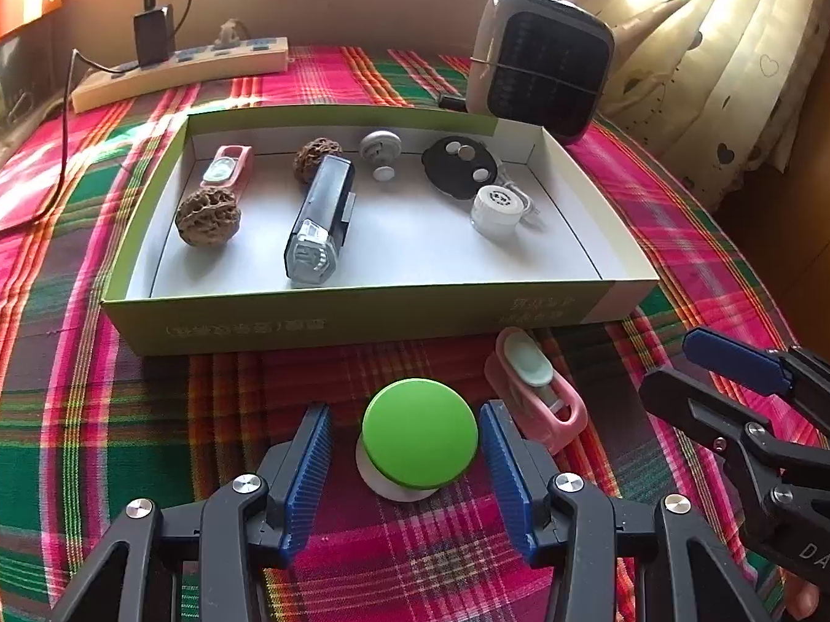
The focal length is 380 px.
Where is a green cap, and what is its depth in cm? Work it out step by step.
Pixel: (419, 434)
Edges: (379, 390), (459, 476)
Size in pixels = sqrt((459 - 379)^2 + (476 - 390)^2) = 117 px
Actual size: about 3.3 cm
Distance from the camera = focal length * actual size / size in pixels = 380 * 3.3 / 117 = 10.7 cm
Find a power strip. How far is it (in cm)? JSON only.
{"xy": [185, 72], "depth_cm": 28.1}
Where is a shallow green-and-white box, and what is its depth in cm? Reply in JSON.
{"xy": [369, 320], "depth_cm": 13.6}
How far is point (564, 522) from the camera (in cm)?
6.9
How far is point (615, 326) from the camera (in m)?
0.183
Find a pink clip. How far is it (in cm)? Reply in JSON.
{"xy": [535, 388], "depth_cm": 13.2}
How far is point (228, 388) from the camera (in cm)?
12.9
